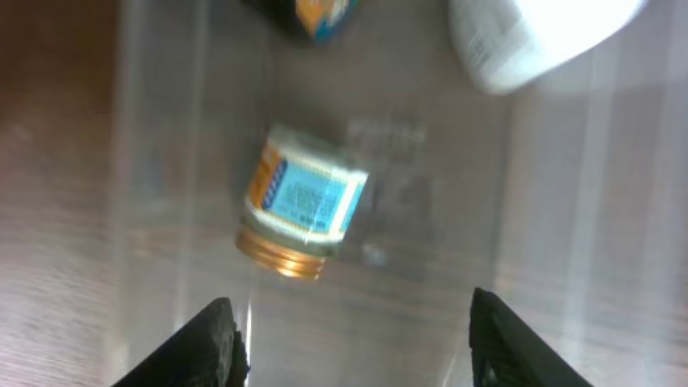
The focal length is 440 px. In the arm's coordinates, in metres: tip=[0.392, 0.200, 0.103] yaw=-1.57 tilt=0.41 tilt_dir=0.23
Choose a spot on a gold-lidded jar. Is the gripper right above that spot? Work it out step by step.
Gold-lidded jar: at (303, 196)
Where the gripper would land: (359, 230)
Offset right in the picture: about -0.020 m
Offset up in the picture: about 0.020 m
Picture right, in the arm's axes = (cos(yaw), sin(yaw)) = (cos(-1.57), sin(-1.57)) = (0.001, -1.000)
Picture up, in the arm's axes = (-sin(yaw), cos(yaw)) = (1.000, 0.001)
Move = offset right * picture right + offset up * picture up = -0.020 * (0.001, -1.000) + 0.020 * (1.000, 0.001) = (0.020, 0.020) m
Goal = tip + move = (0.392, 0.200) + (0.020, 0.020) = (0.412, 0.220) m
Distance to move = sqrt(0.020^2 + 0.020^2) = 0.028 m
Lined up (within 0.02 m)? 0.028 >= 0.02, so no
